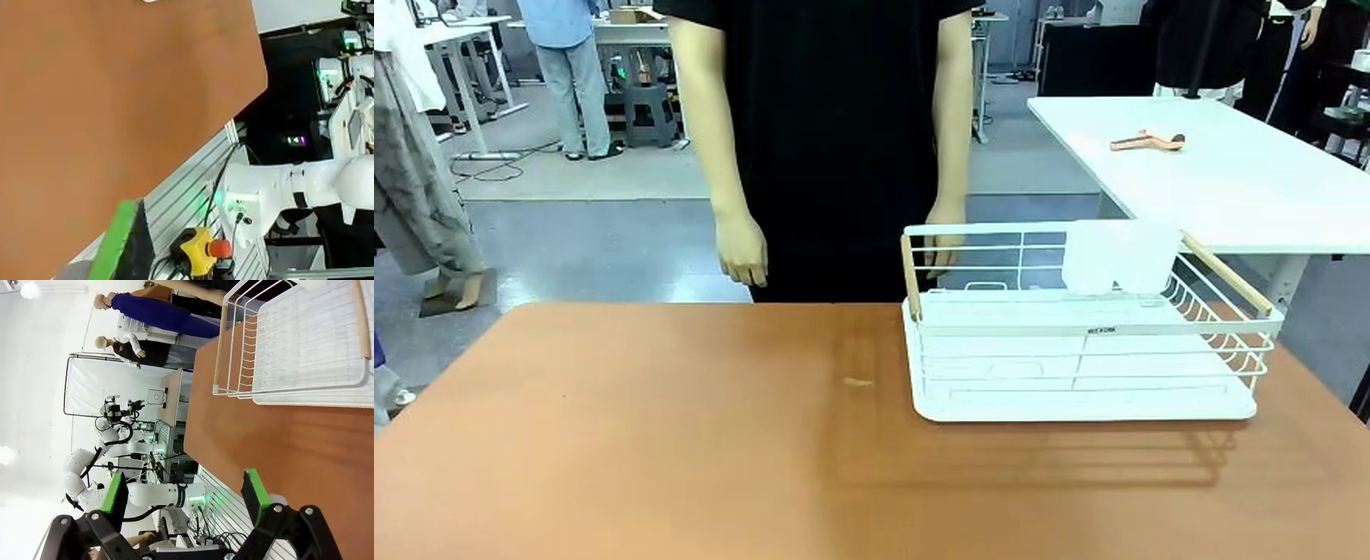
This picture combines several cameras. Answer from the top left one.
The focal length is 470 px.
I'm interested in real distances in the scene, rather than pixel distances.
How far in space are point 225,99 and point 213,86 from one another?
0.186 ft

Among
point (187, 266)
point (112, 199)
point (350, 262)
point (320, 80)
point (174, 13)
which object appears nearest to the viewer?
point (112, 199)

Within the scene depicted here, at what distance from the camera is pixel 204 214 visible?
105.6cm

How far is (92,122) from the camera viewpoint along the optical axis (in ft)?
2.093

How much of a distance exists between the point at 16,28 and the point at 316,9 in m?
1.477

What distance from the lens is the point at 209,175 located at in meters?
1.095

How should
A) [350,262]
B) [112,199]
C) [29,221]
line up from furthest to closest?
[350,262], [112,199], [29,221]

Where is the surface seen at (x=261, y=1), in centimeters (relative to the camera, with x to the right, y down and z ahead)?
(29.8, -56.4, 185.0)

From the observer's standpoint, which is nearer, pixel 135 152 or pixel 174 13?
pixel 135 152

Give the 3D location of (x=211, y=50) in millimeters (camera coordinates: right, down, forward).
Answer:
(48, -187, 967)

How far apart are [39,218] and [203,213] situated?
1.824 feet

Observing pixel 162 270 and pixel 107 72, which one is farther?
pixel 162 270

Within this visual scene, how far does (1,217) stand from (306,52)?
1782mm

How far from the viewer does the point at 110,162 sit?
26.24 inches

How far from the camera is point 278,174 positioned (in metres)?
1.086

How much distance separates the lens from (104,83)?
665mm

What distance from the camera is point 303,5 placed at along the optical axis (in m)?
1.779

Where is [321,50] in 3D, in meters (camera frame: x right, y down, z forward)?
(0.620, -0.416, 2.094)

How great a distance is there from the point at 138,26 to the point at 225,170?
51.1 cm

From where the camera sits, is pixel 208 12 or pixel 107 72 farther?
pixel 208 12

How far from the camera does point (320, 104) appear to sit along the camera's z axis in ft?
6.807

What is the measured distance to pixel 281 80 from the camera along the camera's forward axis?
84.49 inches

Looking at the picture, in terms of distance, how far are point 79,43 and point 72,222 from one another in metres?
0.236
